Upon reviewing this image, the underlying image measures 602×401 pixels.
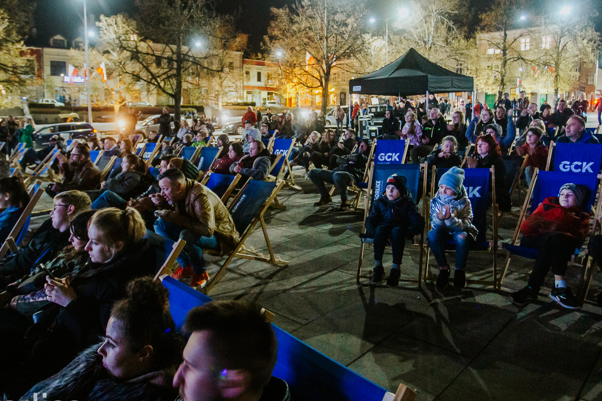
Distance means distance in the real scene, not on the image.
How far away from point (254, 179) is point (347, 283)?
2.27 meters

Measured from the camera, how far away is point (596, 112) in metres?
33.6

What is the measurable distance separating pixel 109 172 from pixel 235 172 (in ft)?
9.09

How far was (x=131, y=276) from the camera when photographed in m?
2.33

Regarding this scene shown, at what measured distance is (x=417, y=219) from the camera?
4.10m

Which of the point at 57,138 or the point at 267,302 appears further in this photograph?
the point at 57,138

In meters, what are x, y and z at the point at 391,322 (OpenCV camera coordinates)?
(0.68, 0.91, 3.38)

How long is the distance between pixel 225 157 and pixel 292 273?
3.48m

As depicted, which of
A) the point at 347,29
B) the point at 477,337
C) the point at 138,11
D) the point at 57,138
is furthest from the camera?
the point at 138,11

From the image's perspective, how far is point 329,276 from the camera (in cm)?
433

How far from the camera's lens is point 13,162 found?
9911 mm

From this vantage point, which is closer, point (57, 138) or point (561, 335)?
point (561, 335)

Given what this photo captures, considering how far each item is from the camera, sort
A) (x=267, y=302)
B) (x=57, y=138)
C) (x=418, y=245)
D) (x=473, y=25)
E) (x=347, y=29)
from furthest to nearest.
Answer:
(x=473, y=25) > (x=347, y=29) > (x=57, y=138) > (x=418, y=245) > (x=267, y=302)

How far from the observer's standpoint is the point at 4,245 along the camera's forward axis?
3.36 m

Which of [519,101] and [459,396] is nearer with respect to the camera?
[459,396]

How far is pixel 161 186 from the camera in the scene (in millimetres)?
3741

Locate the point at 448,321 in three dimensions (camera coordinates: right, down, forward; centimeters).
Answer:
(110, 90, 340)

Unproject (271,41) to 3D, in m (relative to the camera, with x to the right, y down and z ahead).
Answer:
(-2.48, -13.03, 35.15)

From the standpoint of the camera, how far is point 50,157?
10.1 meters

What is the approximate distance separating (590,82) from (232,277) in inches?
2862

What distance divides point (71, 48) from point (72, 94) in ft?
17.0

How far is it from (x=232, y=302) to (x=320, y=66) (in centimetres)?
2150

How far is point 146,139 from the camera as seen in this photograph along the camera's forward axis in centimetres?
1464
